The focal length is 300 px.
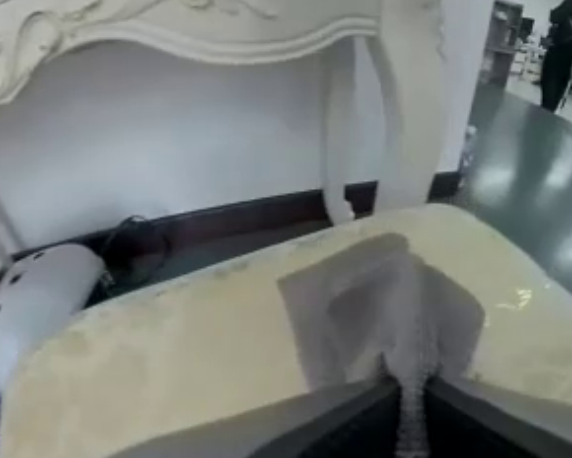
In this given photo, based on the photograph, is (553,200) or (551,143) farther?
(551,143)

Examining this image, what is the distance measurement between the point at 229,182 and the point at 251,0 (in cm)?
58.4

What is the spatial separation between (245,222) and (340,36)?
2.079 ft

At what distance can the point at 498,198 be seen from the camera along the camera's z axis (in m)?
0.87

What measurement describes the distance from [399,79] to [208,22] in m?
0.18

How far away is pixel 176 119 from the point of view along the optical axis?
68.4cm

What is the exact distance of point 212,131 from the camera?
70.6cm

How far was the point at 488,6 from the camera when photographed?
53.9cm

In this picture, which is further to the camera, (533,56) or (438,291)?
(533,56)

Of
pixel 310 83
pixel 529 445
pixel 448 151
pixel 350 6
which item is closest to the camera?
pixel 529 445

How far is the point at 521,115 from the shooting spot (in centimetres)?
163.1

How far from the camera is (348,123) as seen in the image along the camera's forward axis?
65.6 centimetres

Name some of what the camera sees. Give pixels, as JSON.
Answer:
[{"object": "seat", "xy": [176, 366]}, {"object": "cloth", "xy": [371, 308]}]

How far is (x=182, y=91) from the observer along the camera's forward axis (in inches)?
25.64

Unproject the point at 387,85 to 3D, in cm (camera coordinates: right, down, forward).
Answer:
(9.8, -15.5, 28.8)

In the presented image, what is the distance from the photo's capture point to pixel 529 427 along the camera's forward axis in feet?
0.16

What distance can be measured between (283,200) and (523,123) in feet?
5.93

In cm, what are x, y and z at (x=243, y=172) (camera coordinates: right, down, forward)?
(-10.7, -13.7, 77.4)
